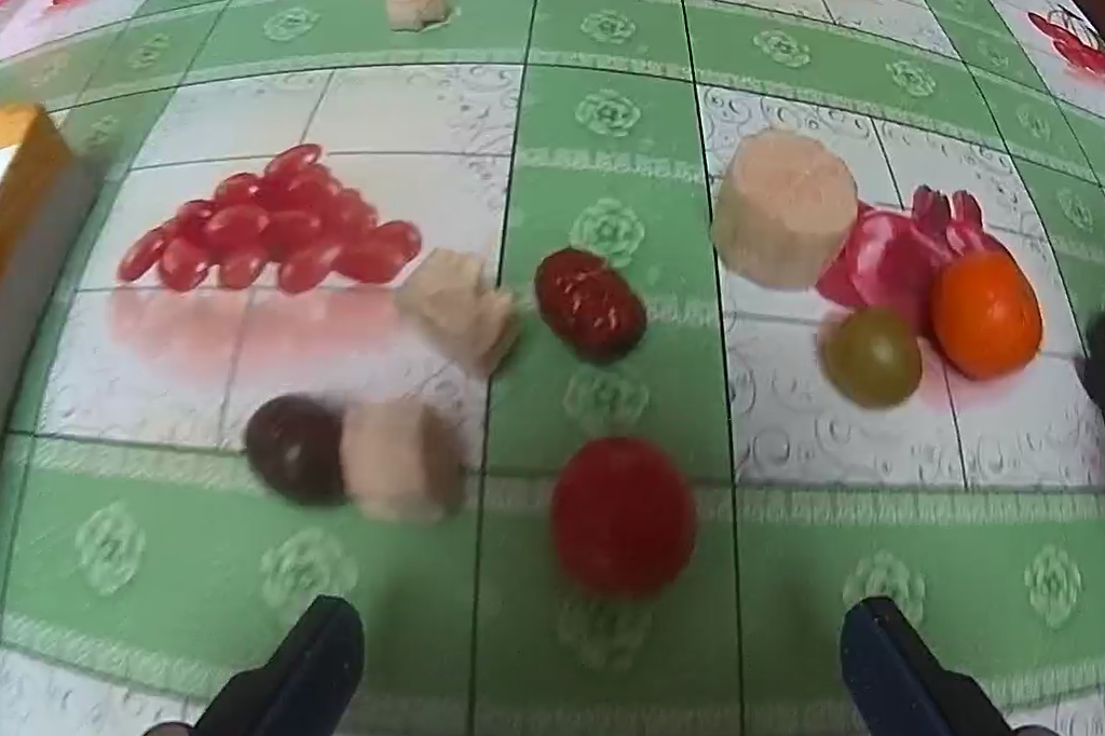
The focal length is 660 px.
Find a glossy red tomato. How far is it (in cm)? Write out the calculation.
Pixel: (624, 517)
Endpoints: (623, 436), (623, 601)
Span in pixels = 601 - 436 = 165 px
Physical span ≈ 3.2 cm
Depth = focal length × physical span / span in pixels = 660 × 3.2 / 165 = 12.8 cm
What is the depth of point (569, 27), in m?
0.213
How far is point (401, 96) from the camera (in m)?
0.191
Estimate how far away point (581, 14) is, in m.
0.217
